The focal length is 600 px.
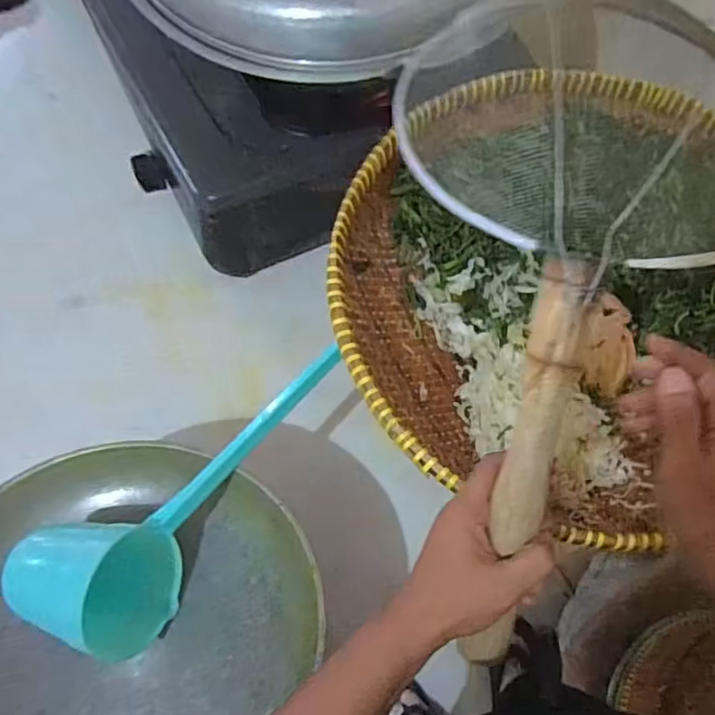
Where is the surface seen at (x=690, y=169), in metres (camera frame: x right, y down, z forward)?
(0.326, -0.177, 0.577)

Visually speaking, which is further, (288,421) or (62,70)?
(62,70)

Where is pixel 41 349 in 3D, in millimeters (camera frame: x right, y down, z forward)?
(-350, 3, 743)

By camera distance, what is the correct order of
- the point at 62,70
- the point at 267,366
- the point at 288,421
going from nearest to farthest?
the point at 288,421
the point at 267,366
the point at 62,70

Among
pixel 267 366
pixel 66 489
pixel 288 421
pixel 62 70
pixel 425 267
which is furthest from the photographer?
pixel 62 70

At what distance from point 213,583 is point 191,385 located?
278mm

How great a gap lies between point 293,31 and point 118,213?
381mm

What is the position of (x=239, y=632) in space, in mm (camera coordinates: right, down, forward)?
(-94, 229, 473)

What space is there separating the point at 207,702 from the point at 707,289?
57.0 cm

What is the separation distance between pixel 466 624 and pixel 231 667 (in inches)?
9.45

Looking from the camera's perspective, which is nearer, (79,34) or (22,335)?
(22,335)

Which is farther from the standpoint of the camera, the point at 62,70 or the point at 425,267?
the point at 62,70

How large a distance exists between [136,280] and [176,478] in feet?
0.97

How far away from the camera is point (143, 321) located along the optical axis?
747mm

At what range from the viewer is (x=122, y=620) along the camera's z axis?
1.455ft

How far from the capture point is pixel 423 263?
58.3 cm

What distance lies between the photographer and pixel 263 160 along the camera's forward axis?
2.196ft

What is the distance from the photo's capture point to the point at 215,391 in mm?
720

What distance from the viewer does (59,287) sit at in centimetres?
77.2

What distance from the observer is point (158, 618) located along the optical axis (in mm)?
477

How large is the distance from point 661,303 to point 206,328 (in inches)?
19.68

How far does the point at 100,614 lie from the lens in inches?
16.63

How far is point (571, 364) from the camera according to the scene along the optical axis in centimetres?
30.0
